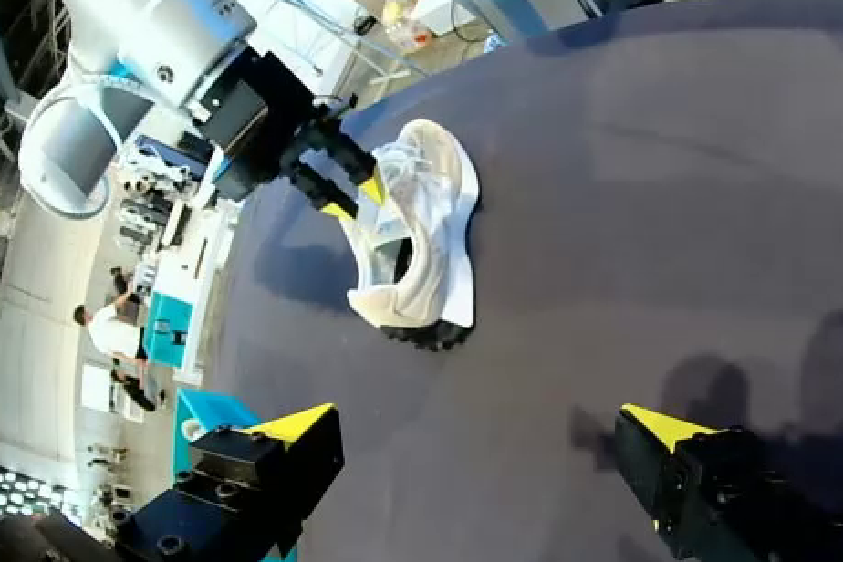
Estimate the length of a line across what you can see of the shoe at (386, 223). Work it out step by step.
Physical size ≈ 13.4 cm
Edges: (342, 222), (465, 227)
Apparent size = √((465 − 342)² + (227 − 222)²) = 123 px
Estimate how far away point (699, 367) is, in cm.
25.9
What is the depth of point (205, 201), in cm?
332.2
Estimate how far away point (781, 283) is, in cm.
23.6
